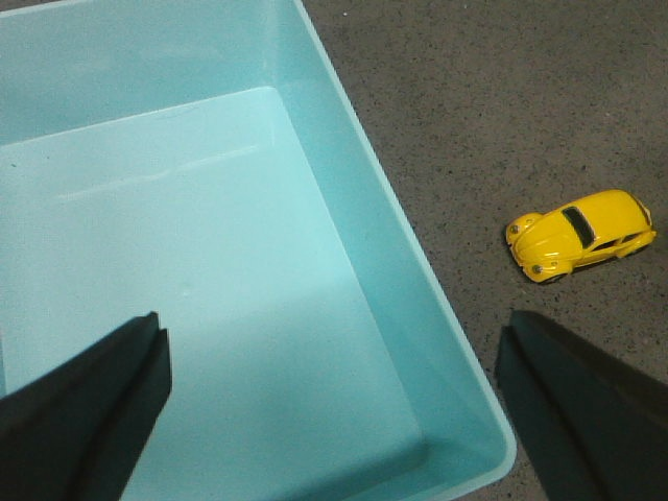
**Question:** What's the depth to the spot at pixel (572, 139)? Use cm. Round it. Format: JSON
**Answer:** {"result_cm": 42}

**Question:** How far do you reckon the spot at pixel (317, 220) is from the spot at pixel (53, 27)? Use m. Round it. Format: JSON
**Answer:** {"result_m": 0.20}

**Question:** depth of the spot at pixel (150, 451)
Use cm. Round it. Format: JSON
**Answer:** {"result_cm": 29}

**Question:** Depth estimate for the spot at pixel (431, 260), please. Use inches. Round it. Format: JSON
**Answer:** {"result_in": 14}

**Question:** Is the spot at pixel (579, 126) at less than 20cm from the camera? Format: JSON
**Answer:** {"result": false}

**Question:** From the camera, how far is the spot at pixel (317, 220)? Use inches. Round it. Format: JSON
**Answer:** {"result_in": 14}

